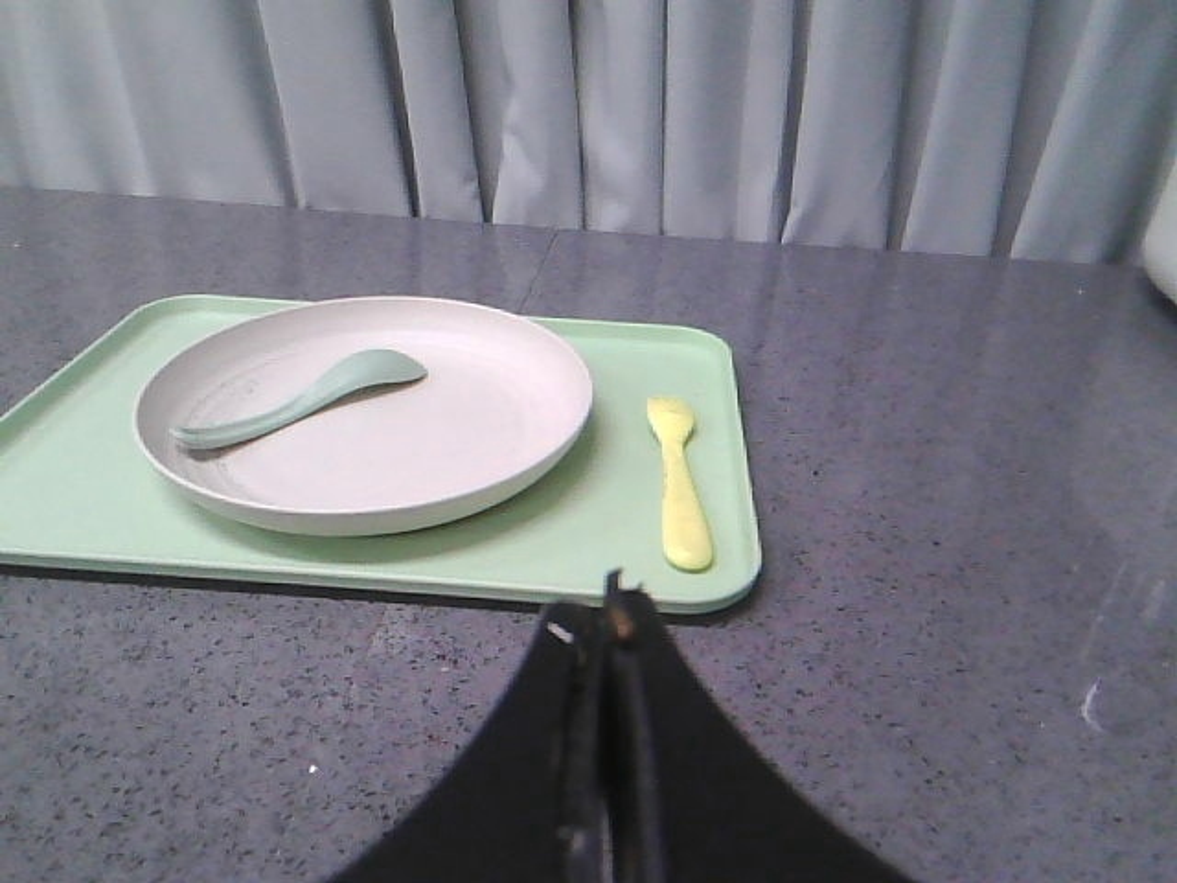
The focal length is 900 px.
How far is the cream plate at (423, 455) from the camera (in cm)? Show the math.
Actual size ≈ 21.7 cm
Edge pixels: (135, 415), (585, 415)
Size in the image = 585 - 135 = 450 px
Depth = focal length × actual size / size in the image = 900 × 21.7 / 450 = 43.4 cm
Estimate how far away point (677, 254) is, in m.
0.758
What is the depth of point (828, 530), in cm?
42.9
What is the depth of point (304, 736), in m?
0.317
